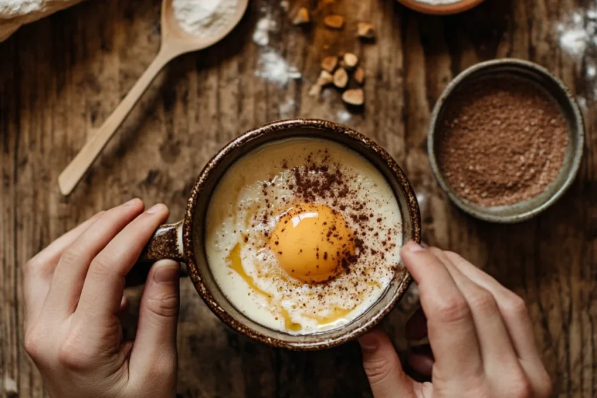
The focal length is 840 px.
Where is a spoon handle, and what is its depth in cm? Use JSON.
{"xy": [109, 127], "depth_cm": 46.5}
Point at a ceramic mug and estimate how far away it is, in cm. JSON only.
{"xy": [196, 217], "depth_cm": 39.4}
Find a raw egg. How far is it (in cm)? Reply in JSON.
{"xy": [312, 242], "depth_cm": 40.8}
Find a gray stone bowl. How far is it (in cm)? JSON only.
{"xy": [569, 157], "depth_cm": 46.2}
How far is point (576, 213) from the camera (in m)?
0.474
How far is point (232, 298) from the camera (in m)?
0.412
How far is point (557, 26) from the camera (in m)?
0.478
